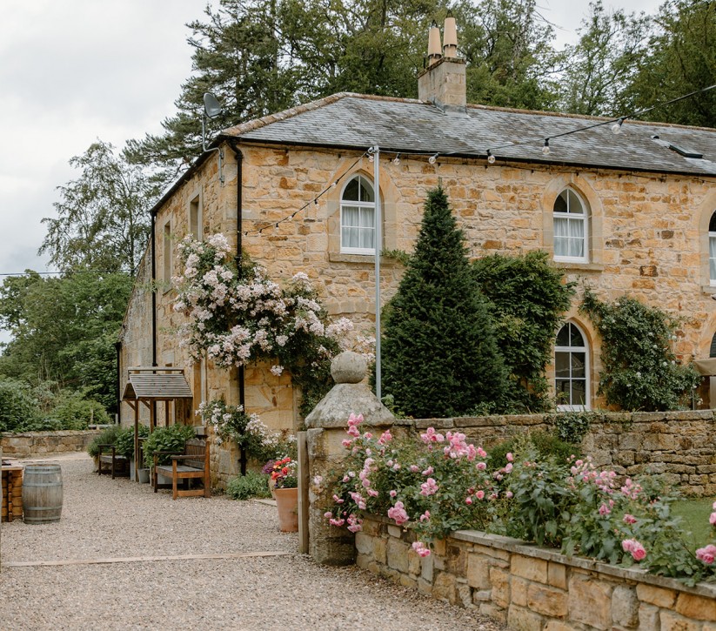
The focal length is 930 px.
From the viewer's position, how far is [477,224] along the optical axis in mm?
15906

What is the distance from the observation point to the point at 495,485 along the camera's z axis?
6.86 m

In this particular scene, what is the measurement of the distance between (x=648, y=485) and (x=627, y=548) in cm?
78

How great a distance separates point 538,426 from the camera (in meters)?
12.1

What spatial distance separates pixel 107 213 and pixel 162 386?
2309 centimetres

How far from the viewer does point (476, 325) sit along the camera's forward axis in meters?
13.4

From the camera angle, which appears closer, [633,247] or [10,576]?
[10,576]

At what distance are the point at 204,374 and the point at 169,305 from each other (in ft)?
9.61

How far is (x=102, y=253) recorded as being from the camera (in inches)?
1476

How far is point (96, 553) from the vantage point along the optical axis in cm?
884

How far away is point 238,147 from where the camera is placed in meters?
14.6

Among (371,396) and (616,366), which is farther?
(616,366)

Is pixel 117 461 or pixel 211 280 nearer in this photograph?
pixel 211 280

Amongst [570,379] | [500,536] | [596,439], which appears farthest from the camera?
[570,379]

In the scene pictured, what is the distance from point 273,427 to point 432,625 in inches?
344

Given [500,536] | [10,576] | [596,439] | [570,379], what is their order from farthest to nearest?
[570,379] > [596,439] > [10,576] > [500,536]

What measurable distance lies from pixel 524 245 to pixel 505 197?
0.91 meters

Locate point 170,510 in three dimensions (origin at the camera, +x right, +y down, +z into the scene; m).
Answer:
(-2.48, 2.57, 12.30)

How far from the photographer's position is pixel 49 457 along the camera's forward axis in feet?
80.7

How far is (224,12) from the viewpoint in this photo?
1252 inches

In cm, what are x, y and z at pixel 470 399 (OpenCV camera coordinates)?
(159, 119, 1324)

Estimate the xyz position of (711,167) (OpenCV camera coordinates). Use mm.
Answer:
(6718, -2813, 17734)

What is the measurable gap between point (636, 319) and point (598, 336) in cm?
73
